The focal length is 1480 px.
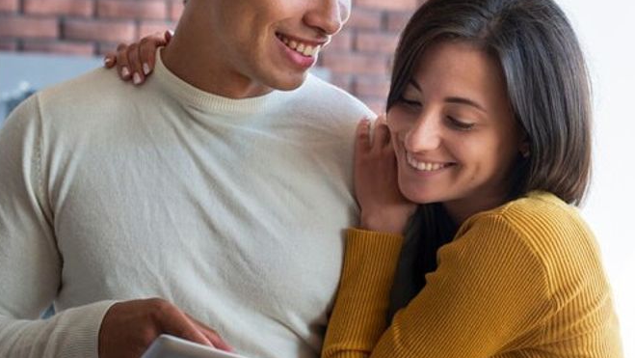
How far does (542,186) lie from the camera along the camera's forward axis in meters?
1.93

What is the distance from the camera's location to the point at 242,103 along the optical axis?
1.96 metres

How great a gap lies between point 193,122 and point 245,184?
0.11m

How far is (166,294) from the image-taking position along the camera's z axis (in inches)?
72.7

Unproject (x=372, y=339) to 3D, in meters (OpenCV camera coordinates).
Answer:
(0.07, 0.20, 1.86)

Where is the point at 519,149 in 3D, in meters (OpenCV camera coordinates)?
(0.27, -0.04, 1.96)

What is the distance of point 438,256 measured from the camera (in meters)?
1.87

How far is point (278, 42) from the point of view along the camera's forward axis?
1.87m

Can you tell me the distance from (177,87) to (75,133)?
0.15m

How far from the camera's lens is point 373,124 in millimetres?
2016

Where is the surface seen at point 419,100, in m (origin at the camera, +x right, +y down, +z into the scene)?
(0.13, -0.10, 1.93)

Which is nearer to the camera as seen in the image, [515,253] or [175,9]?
[515,253]

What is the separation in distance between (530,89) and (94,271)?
60 centimetres

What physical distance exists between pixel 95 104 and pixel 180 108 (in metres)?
0.11

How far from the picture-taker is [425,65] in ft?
6.35

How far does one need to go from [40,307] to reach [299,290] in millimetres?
336

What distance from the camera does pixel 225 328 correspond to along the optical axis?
6.08 feet

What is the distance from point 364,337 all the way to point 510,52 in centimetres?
41

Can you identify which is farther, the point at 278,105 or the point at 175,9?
the point at 175,9

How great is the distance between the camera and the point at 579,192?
6.48 ft
